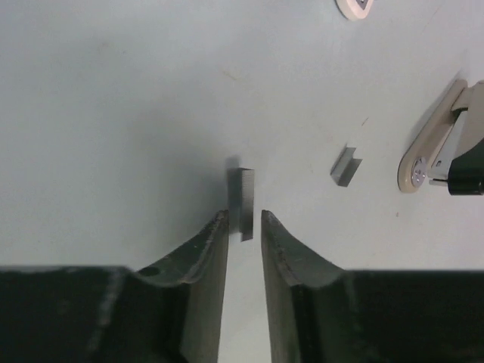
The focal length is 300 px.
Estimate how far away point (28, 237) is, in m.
0.107
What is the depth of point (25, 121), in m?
0.102
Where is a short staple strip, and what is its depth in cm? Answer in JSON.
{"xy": [245, 193], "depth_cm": 15.5}
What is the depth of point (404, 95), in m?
0.259
